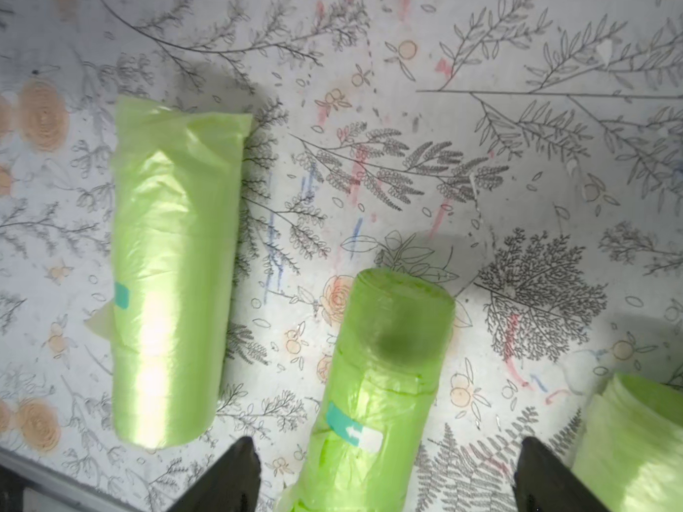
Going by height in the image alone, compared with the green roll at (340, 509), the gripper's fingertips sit higher.
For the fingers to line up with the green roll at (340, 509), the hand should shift 22 millimeters left.
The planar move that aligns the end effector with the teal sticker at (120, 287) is 125 millimeters left and 10 millimeters up.
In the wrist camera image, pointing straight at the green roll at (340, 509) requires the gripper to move down.
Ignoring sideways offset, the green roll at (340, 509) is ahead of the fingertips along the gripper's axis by 25 millimeters.
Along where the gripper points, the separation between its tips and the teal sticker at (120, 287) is 70 millimeters.
